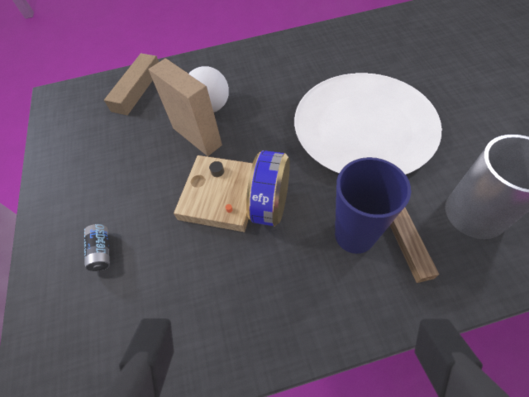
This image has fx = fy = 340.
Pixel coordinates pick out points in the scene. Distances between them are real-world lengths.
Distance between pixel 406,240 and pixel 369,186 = 8 cm
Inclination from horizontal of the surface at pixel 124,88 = 1 deg
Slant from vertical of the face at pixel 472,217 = 0 deg
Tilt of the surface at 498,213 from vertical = 0 deg
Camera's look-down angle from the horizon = 58 deg
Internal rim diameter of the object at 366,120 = 20 cm
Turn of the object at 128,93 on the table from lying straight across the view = 72 deg
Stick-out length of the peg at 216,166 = 1 cm
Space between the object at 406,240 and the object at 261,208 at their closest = 12 cm
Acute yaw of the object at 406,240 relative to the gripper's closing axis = 78 deg
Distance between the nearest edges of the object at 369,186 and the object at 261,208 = 6 cm
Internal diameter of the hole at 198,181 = 2 cm
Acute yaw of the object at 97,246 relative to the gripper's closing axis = 73 deg
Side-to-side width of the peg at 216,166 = 2 cm
